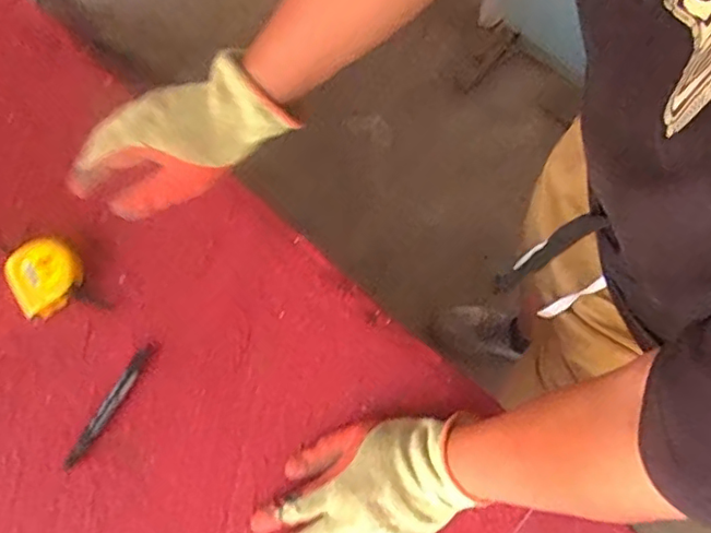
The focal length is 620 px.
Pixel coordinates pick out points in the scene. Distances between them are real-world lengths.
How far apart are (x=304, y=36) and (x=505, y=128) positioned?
1.303 metres

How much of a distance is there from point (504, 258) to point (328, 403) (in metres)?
1.122

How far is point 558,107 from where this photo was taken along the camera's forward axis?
1.714 m

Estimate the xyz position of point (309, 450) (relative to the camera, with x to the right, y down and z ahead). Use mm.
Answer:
(-43, 172, 576)

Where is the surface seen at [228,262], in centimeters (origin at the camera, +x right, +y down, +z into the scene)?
(-13.4, -0.4, 65.9)

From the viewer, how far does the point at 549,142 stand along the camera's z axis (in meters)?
1.713

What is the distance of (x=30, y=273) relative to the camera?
2.057ft

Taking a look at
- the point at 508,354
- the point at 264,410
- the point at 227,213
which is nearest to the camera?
the point at 264,410

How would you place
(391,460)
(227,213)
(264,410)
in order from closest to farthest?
1. (391,460)
2. (264,410)
3. (227,213)

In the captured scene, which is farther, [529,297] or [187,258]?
[529,297]

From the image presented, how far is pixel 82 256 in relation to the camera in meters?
0.648

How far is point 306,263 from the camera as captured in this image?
656 millimetres

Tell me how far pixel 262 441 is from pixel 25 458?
0.756 feet

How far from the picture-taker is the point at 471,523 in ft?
1.878

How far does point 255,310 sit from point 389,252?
1.029 m

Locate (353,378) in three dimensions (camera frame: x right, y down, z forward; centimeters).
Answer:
(-0.2, 11.3, 62.1)

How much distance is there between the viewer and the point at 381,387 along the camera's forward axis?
62.1 centimetres

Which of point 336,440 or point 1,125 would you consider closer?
point 336,440

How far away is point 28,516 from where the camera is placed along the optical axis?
1.905 feet

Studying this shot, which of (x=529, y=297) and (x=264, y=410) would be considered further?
(x=529, y=297)

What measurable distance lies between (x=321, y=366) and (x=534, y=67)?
1.416 m

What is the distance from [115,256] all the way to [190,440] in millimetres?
211

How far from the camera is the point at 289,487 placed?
57.5cm
